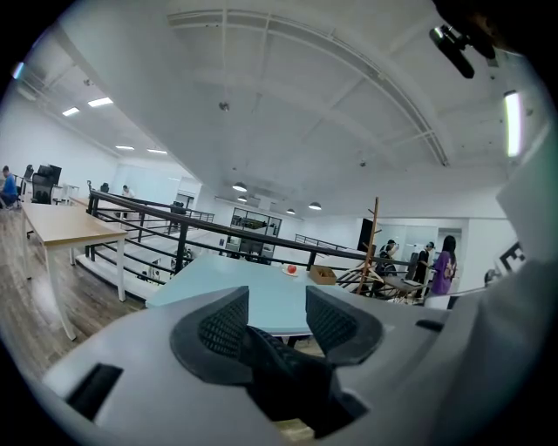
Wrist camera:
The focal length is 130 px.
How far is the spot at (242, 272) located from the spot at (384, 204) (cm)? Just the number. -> 450.4
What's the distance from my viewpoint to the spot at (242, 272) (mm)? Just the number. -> 916
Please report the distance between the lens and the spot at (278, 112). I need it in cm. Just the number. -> 248.5
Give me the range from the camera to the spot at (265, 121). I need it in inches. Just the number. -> 110.6
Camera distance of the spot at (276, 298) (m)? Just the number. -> 0.661
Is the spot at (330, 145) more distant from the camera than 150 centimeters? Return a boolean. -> True
